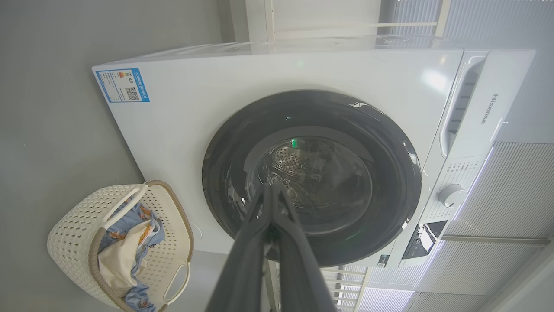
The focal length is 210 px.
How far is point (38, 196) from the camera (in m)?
0.355
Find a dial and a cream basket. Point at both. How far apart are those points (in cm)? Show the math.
Dial: pixel (450, 194), depth ≈ 46.7 cm
Cream basket: pixel (73, 225), depth ≈ 35.6 cm
Gap across the image ≈ 74.2 cm
Depth gap = 46.7 - 35.6 = 11.1 cm
Distance = sqrt(gap across the image^2 + depth gap^2) = sqrt(74.2^2 + 11.1^2) = 75.0 cm
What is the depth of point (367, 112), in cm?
37.2
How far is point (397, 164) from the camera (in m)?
0.417
